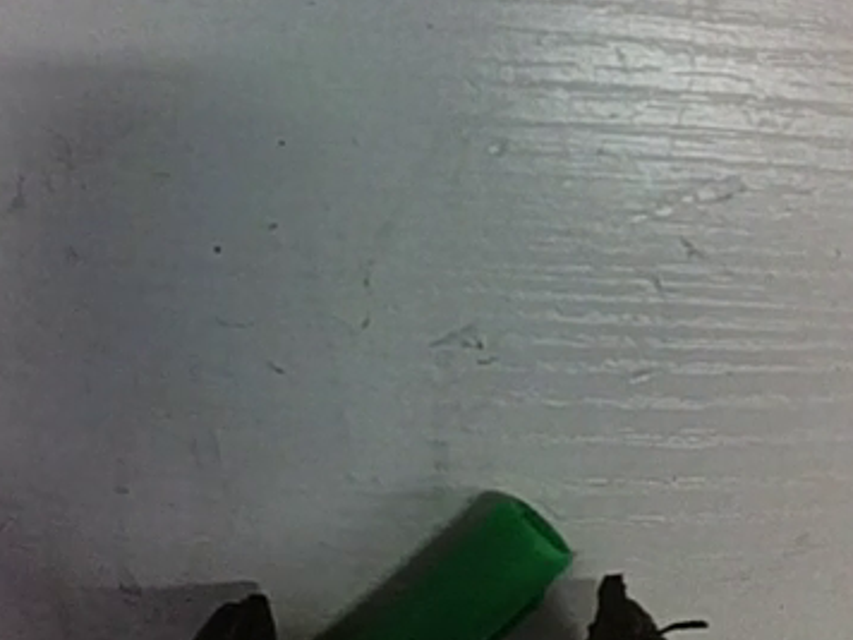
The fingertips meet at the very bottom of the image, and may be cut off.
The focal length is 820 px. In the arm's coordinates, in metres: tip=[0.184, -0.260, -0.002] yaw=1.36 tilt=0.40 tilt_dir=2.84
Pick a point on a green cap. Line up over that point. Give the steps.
Green cap: pixel (420, 629)
Going straight down, the gripper lands at: (440, 633)
Error right in the picture ≈ -0.003 m
Error up in the picture ≈ 0.003 m
Picture right, in the arm's axes = (cos(yaw), sin(yaw)) = (cos(1.36), sin(1.36)) = (0.209, 0.978)
Picture up, in the arm's axes = (-sin(yaw), cos(yaw)) = (-0.978, 0.209)
Move = error right · picture right + error up · picture up = -0.003 · (0.209, 0.978) + 0.003 · (-0.978, 0.209) = (-0.004, -0.002) m
New position = tip + move = (0.184, -0.260) + (-0.004, -0.002) = (0.180, -0.262) m
Length of the move = √((-0.004)² + (-0.002)²) = 0.004 m
Lined up before moving (within 0.02 m)? 0.004 < 0.02, so yes
